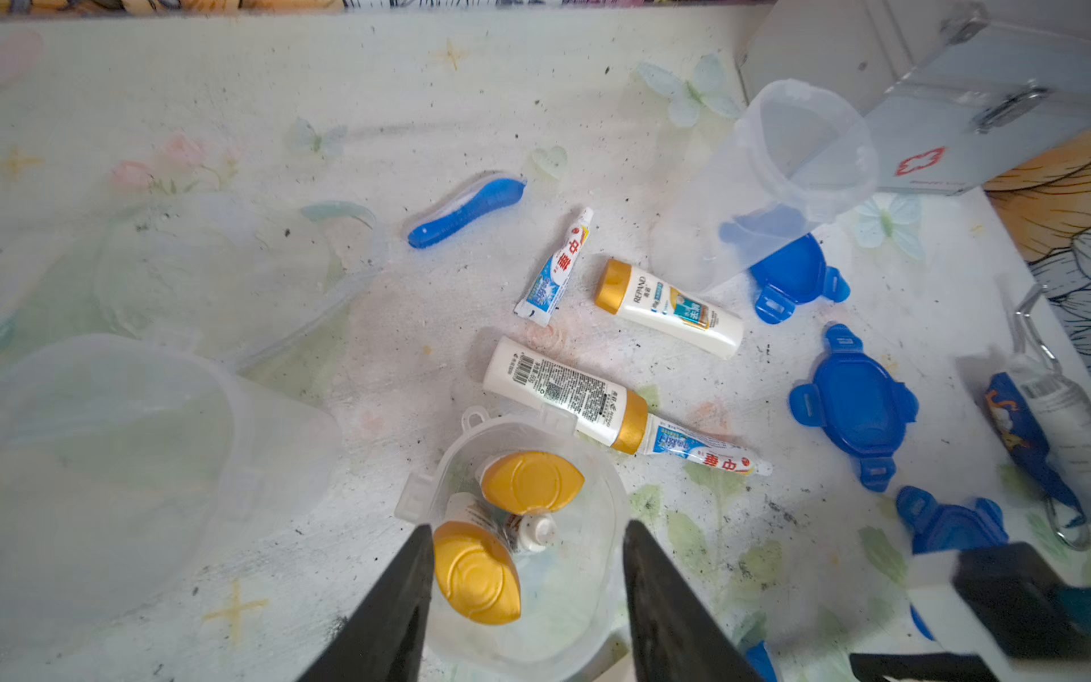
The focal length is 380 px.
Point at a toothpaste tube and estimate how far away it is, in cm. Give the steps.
Position in the image: (540, 302)
Endpoints: (530, 319), (584, 208)
Size in pixels = √((584 - 530)² + (319 - 208)²) = 123 px
Actual size ≈ 9.9 cm
Distance = focal length · actual size / size in pixels = 380 · 9.9 / 123 = 30.6 cm
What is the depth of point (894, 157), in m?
0.352
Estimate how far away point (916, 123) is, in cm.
31.1
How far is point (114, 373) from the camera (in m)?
0.131
